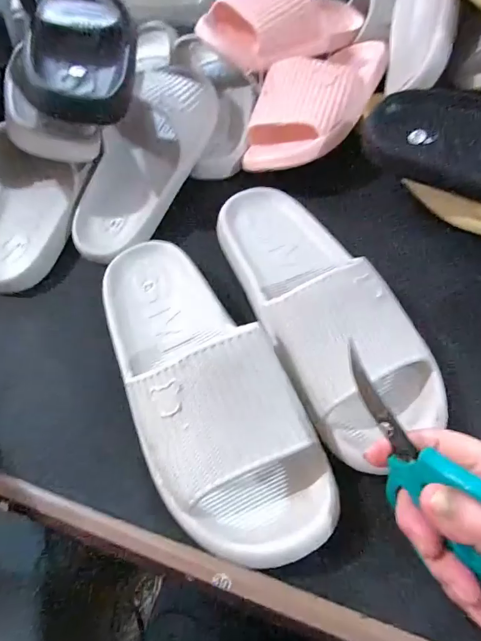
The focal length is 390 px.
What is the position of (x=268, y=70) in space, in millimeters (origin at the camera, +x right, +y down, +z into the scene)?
(33, -288, 449)

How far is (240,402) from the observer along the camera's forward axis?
253 mm

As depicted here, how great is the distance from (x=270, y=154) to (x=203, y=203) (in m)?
0.092

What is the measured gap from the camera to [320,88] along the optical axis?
0.413 metres

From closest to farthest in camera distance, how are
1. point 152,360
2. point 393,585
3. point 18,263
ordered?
1. point 393,585
2. point 152,360
3. point 18,263

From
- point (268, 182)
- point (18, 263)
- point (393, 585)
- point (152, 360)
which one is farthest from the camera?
point (268, 182)

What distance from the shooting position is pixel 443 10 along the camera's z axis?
1.354 feet

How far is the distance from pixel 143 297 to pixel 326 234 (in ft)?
0.600

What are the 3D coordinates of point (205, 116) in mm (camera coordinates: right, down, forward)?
(-38, -224, 428)

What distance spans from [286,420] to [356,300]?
101mm

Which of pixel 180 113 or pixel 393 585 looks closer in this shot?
pixel 393 585

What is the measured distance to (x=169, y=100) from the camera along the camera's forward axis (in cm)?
39.0

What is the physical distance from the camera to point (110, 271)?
1.179 ft

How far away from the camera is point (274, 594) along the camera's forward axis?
272 mm

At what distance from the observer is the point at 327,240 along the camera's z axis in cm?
37.4

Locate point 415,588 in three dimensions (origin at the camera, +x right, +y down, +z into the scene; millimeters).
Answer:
(111, 169, 246)

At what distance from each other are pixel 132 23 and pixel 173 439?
0.451 metres

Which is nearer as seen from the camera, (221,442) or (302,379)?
(221,442)

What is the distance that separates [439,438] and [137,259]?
0.283m

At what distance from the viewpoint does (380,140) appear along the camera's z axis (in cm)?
37.1

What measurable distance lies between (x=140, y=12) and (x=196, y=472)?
2.466ft

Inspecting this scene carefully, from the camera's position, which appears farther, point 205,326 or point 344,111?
point 344,111

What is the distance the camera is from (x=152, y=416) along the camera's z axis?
0.267 metres
